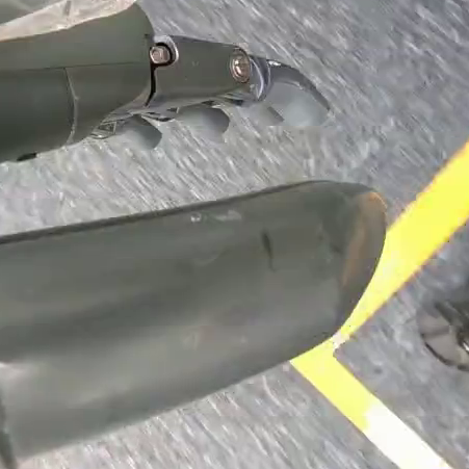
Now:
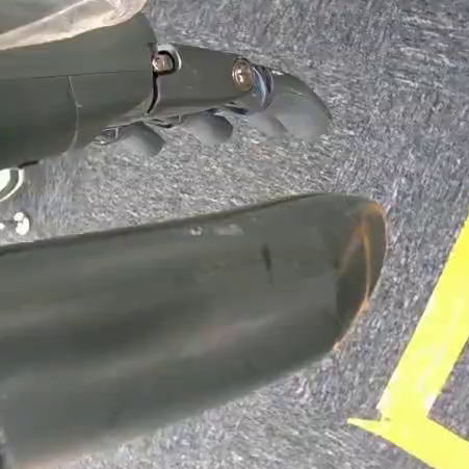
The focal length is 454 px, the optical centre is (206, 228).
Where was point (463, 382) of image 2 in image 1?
[369, 333]
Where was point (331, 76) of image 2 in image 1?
[340, 17]
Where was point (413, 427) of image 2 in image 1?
[318, 360]
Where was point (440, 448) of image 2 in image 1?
[333, 380]
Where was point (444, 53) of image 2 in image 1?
[456, 28]
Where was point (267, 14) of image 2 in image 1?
out of view
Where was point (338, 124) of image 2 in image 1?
[332, 70]
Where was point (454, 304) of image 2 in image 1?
[384, 268]
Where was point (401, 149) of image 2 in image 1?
[384, 114]
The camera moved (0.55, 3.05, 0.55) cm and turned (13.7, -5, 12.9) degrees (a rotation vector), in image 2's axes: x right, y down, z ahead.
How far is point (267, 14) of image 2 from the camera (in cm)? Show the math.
In image 1: out of view, so can't triangulate
Depth ~ 51.5 cm
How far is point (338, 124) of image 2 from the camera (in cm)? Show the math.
In image 1: (332, 70)
Lens distortion: small
Without the rotation = (332, 70) rotated by (-13.7, 5, -12.9) degrees = (341, 154)
Shift in y = 154 - 124 = 30 px
Pixels from centre = 154 - 228 = -74 px
Depth = (focal length * move down - pixels from centre * move ahead) / shift = (454 * 3.05 - (-74) * 0.55) / 30 = (1384.7 - (-40.7)) / 30 = 1425.4 / 30 = 47.5 cm
